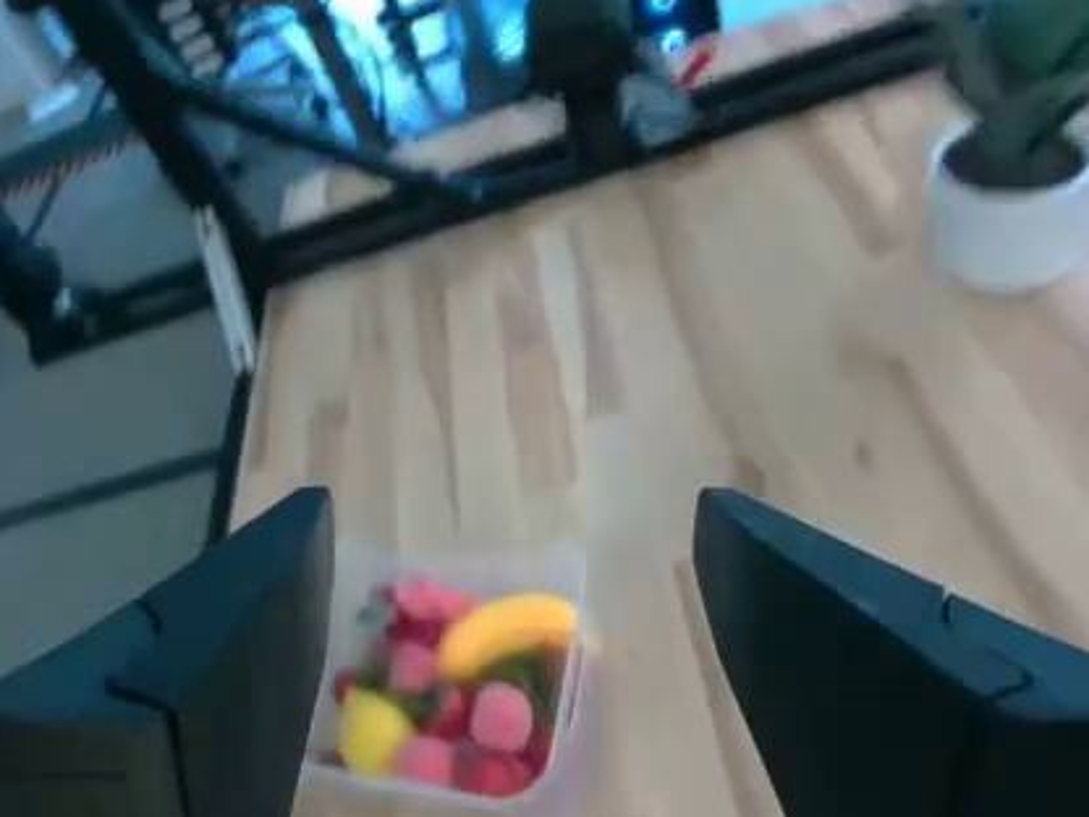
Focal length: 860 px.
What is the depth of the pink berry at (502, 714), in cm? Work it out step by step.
Real size ≈ 3.2 cm
Endpoints: (494, 749), (510, 686)
Apparent size = √((510 - 494)² + (749 - 686)²) = 65 px
Distance from the camera = focal length × real size / apparent size = 860 × 3.2 / 65 = 42.3 cm
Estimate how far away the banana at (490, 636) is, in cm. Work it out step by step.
Real size ≈ 8.2 cm
Endpoints: (437, 655), (573, 607)
Apparent size = √((573 - 437)² + (655 - 607)²) = 144 px
Distance from the camera = focal length × real size / apparent size = 860 × 8.2 / 144 = 49.0 cm
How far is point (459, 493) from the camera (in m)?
0.606
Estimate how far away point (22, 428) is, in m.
2.403
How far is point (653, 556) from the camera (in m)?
0.521
